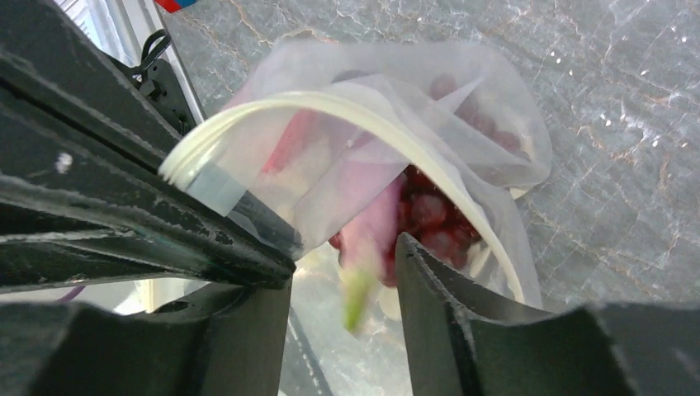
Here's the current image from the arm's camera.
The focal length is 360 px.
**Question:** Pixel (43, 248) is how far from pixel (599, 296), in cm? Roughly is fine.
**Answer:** roughly 29 centimetres

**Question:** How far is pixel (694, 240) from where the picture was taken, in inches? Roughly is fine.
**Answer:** roughly 9 inches

